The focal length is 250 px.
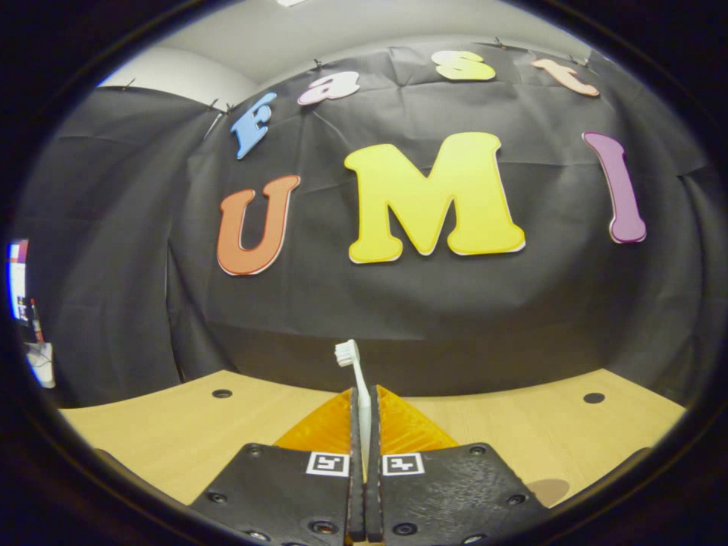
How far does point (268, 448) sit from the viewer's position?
0.062 metres

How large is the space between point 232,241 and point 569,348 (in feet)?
3.201

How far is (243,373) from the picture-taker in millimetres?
670

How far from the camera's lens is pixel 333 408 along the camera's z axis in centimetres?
11.0

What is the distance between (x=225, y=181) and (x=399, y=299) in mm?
794

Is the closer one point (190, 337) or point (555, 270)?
point (555, 270)

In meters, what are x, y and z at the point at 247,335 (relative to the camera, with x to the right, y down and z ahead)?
(-0.340, 0.203, 0.623)

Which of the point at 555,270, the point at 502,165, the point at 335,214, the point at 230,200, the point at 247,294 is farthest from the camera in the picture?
the point at 230,200

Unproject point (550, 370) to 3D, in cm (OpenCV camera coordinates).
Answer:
(43.6, 25.5, 39.3)

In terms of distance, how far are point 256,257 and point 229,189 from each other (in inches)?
14.28

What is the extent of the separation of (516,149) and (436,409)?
0.674 m

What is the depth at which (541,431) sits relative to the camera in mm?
244

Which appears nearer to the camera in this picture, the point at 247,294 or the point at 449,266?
the point at 449,266

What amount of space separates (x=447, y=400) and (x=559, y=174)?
0.629 meters

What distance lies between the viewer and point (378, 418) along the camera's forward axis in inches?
3.82

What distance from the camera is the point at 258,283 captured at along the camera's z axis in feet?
2.038

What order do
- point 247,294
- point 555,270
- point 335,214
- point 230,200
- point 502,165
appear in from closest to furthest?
point 555,270 → point 502,165 → point 335,214 → point 247,294 → point 230,200

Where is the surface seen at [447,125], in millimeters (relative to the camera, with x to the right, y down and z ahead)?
(198, -409, 458)

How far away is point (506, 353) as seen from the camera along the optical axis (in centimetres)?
41.7

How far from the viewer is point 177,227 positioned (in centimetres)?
75.0

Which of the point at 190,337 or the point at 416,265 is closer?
the point at 416,265

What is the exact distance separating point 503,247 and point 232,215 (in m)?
0.773

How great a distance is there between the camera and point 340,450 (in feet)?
0.234
